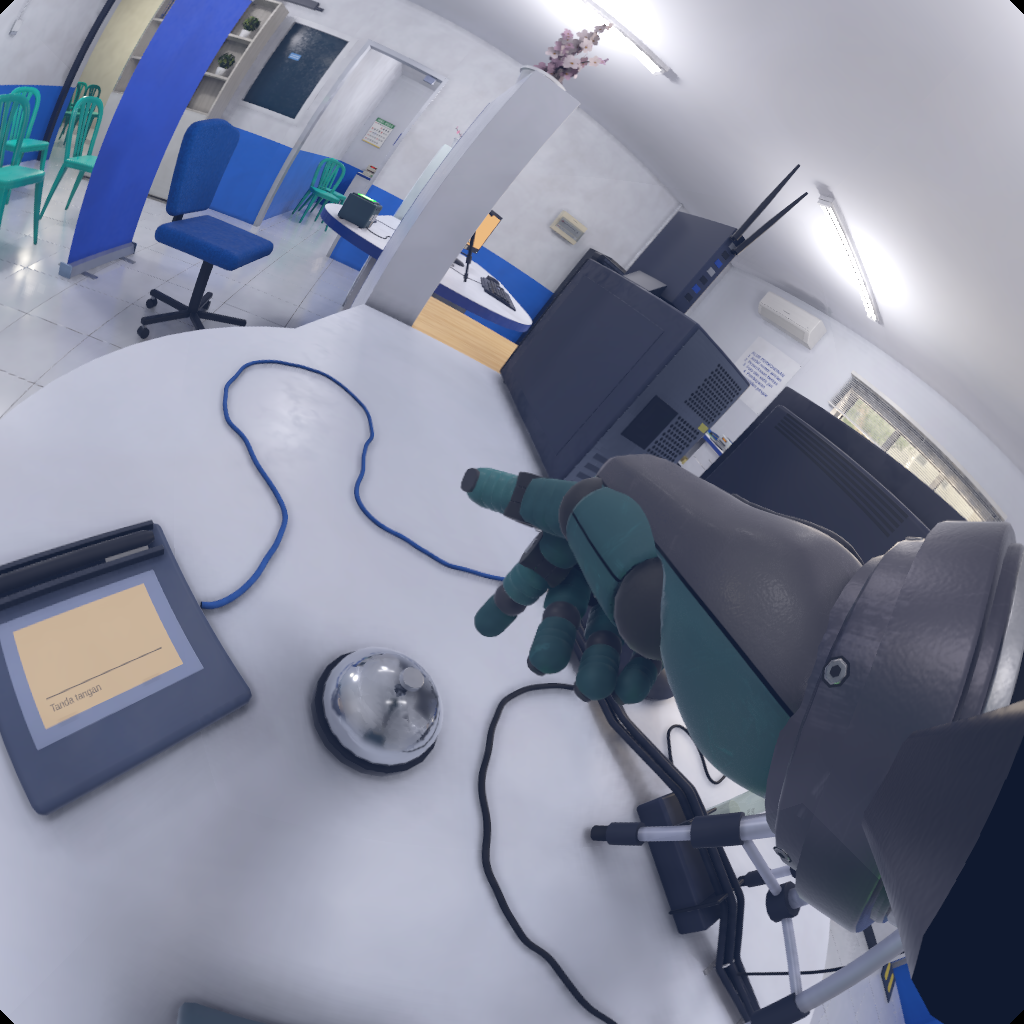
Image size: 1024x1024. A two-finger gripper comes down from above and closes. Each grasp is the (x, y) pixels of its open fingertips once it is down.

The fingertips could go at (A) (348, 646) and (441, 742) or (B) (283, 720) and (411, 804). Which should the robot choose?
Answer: A

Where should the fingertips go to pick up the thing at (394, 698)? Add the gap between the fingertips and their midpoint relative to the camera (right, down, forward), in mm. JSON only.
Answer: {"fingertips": [[341, 650], [425, 763]], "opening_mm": 90, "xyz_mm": [-81, 122, 241]}

